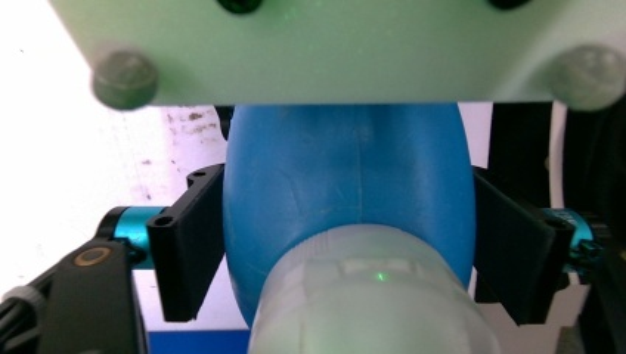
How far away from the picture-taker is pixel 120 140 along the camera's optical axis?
0.268 meters

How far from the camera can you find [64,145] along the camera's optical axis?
0.270 metres

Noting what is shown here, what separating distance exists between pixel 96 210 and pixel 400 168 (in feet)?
1.009

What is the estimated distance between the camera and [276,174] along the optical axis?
0.070 metres

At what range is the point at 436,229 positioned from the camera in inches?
2.78

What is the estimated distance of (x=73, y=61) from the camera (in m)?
0.250

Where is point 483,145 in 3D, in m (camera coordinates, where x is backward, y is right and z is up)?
(-0.264, 0.141, 0.026)

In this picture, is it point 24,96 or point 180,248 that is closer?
point 180,248

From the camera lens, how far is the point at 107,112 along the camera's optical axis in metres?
0.261

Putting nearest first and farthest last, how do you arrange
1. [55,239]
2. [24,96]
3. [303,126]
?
1. [303,126]
2. [24,96]
3. [55,239]

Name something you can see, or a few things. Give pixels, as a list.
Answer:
- pale translucent cap (369, 295)

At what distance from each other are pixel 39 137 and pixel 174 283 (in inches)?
11.25

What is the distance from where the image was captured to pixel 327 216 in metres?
0.067

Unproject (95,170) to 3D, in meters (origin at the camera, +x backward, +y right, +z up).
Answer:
(-0.276, -0.189, 0.006)

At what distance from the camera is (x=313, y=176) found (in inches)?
2.69

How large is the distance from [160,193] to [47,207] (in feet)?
0.348

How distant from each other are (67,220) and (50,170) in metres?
0.048
